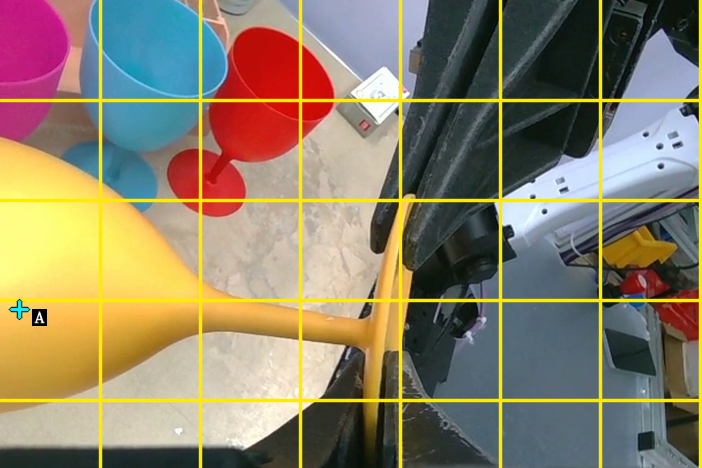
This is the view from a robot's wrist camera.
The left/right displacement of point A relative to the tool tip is 7.9 cm to the left.
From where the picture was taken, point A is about 10.8 cm away.
